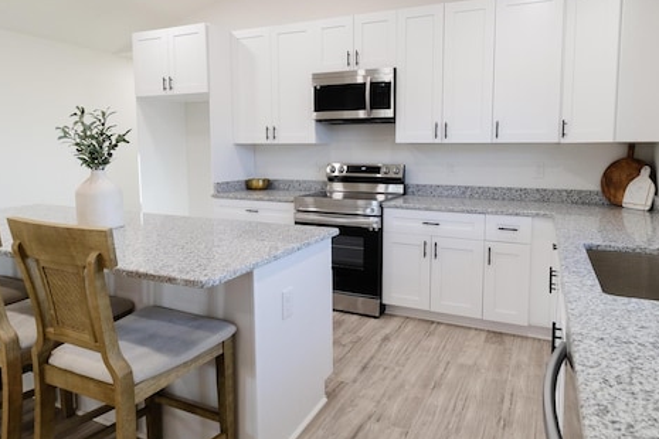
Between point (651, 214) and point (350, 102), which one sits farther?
point (350, 102)

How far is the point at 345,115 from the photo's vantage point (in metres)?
3.42

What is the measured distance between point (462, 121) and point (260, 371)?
7.64ft

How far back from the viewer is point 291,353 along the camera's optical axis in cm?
193

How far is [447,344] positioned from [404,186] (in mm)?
1418

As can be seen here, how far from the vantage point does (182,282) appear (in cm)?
140

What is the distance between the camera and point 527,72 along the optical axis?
2.81m

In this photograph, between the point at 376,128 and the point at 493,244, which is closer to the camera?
the point at 493,244

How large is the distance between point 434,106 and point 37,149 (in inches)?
169

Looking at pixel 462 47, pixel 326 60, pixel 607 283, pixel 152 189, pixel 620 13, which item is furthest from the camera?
pixel 152 189

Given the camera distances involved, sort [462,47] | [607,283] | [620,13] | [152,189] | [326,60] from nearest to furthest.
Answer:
[607,283], [620,13], [462,47], [326,60], [152,189]

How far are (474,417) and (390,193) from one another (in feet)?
6.40

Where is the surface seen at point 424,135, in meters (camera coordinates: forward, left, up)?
(3.27, -0.78, 0.69)

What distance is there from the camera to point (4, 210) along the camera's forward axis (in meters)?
2.89

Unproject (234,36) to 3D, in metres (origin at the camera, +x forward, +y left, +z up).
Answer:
(3.97, 0.89, 1.76)

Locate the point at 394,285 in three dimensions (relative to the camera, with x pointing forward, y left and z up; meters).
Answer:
(3.26, -0.52, -0.51)

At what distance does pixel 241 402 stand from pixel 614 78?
2.81m

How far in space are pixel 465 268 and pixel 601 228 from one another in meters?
1.08

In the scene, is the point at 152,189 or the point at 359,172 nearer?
the point at 359,172

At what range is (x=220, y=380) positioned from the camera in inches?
67.3

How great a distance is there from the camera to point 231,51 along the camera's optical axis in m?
3.98

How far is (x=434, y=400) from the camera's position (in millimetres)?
2247

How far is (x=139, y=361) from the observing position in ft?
4.83
